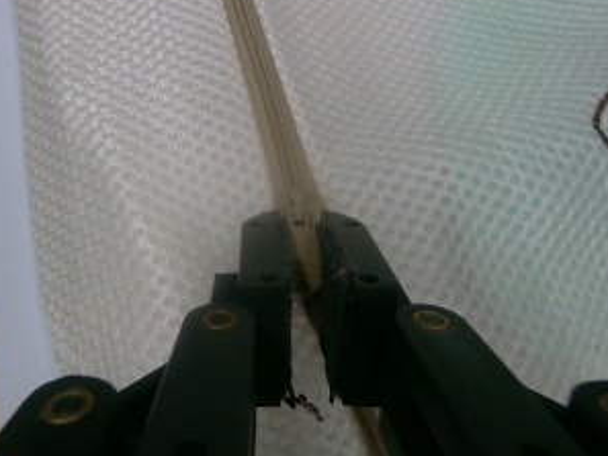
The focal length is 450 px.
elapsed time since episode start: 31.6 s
In this photo, does the point at (273, 117) lie less than 30 cm from the point the shot was taken from? Reply YES or NO. -> YES
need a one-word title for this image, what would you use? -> Gripping
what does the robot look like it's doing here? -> It looks like the gripper is grasping or pulling along a tan strip lying on white mesh fabric.
Which would the camera see as farther away: the point at (463, 93) or the point at (598, 352)? -> The point at (463, 93) is more distant.
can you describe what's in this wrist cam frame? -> Two black gripper fingers with brass-colored ringed holes come up from the bottom of the frame, closed around part of a long tan ribbed strip. The strip runs up to the top edge over a whitish, mesh-textured fabric with a faint green tint on the right. There's a plain pale surface along the left edge and a bit of dark brown cord or similar at the right edge.
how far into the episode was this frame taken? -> It was taken 31.6 s into the episode.
